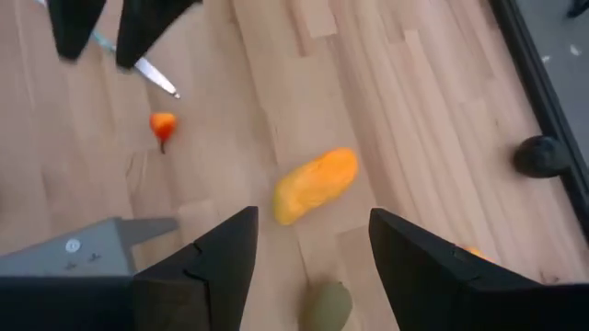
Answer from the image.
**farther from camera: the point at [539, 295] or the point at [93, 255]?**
point at [93, 255]

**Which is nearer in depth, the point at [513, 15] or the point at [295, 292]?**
point at [295, 292]

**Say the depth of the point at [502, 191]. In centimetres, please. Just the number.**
41.2

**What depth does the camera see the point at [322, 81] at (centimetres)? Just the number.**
41.3

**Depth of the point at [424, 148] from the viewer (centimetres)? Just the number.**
41.2

